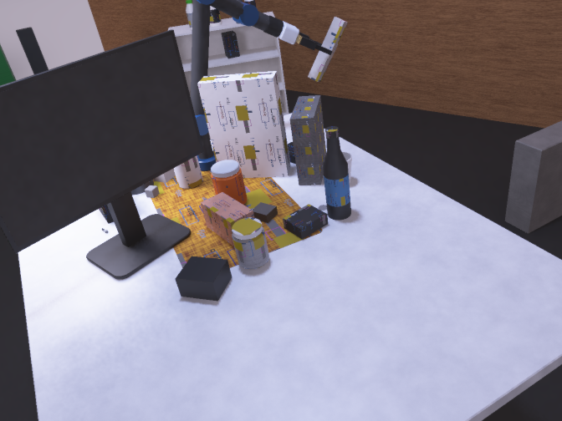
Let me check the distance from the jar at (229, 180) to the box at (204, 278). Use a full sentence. The distance of the jar at (229, 180) from the box at (204, 278) is about 33.4 centimetres.
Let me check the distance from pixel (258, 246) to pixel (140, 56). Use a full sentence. The distance of pixel (258, 246) from pixel (140, 56) is about 49.0 centimetres.
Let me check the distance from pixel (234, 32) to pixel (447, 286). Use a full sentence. The distance of pixel (234, 32) from pixel (447, 286) is about 199.0 centimetres.
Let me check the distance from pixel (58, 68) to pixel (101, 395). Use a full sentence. The distance of pixel (58, 68) from pixel (101, 395) is about 61.8 centimetres.
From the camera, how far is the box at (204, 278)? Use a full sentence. Looking through the camera, the box at (204, 278) is about 100.8 centimetres away.
